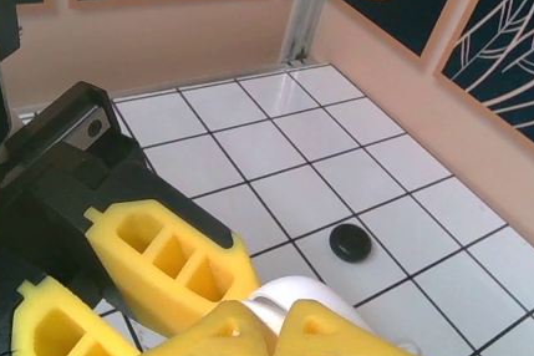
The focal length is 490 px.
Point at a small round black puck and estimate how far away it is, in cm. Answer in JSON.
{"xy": [351, 242], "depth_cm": 56.1}
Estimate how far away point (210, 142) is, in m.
0.660
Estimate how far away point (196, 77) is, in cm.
80.8
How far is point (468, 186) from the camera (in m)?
0.705
